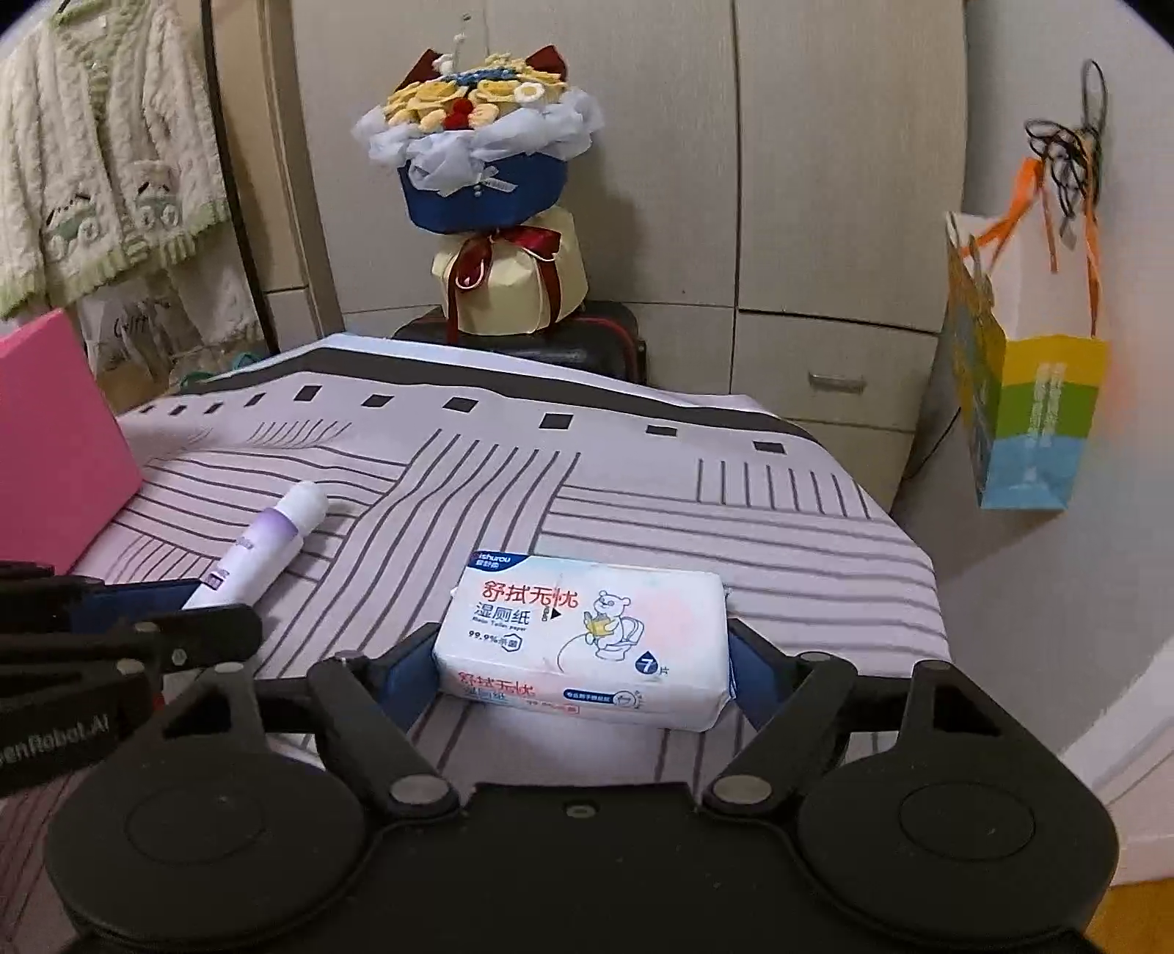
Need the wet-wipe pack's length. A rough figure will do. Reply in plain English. The physical length of the wet-wipe pack comes to roughly 7 cm.
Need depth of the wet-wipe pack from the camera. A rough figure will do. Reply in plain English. The photo places the wet-wipe pack at a depth of 13 cm.
